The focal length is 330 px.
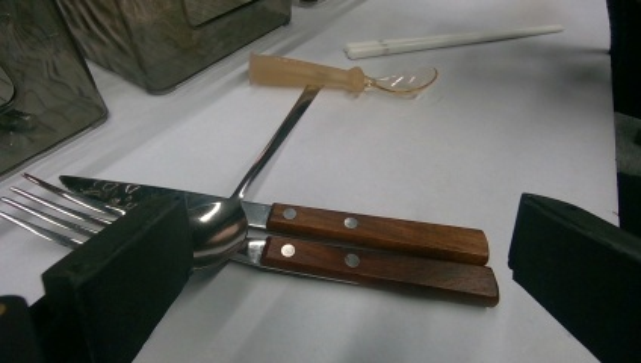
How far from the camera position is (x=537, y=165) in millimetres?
200

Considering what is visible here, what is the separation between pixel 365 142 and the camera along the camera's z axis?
0.199m

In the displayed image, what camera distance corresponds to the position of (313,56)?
25.9 cm

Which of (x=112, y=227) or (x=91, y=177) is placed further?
(x=91, y=177)

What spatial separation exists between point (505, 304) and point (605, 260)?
0.293 ft

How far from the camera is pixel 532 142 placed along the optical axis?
21.5 cm

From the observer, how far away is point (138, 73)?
0.661 feet

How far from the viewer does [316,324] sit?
0.419 feet

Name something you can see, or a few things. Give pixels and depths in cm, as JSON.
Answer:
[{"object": "translucent amber spoon", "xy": [340, 74], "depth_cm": 22.8}, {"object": "polished spoon", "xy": [219, 227], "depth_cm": 12.7}]

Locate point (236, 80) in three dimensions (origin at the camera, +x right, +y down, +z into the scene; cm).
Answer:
(-5.9, -7.0, 22.8)

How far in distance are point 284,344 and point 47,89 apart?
16.3cm

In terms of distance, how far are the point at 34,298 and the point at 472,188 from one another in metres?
0.202

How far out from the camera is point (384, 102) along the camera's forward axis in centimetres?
22.9

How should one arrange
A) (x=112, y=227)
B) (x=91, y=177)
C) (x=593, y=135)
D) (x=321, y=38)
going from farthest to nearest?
(x=321, y=38) > (x=593, y=135) > (x=91, y=177) > (x=112, y=227)

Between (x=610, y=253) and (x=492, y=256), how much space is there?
0.327 ft

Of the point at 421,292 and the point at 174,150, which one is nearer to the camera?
the point at 421,292

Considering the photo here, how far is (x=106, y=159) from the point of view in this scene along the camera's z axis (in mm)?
173

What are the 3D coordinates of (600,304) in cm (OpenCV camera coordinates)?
(5.5, 2.4, 6.4)
